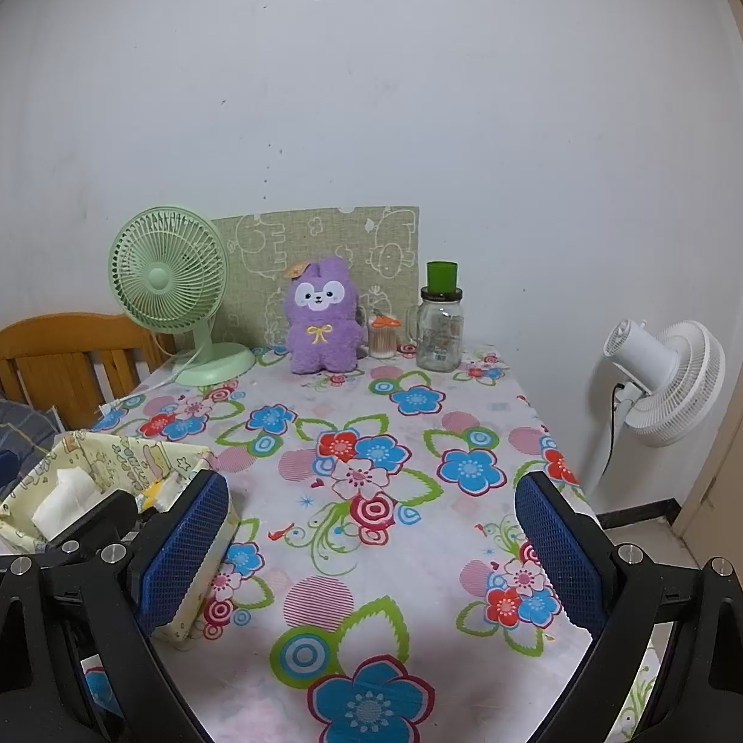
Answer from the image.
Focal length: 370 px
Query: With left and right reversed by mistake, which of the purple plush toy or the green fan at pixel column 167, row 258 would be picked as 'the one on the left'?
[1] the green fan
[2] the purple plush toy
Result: [2] the purple plush toy
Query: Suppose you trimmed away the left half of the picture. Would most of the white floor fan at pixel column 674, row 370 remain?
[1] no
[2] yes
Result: [2] yes
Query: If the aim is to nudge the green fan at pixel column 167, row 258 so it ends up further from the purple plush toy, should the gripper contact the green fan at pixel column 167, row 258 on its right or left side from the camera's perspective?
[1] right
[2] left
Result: [1] right
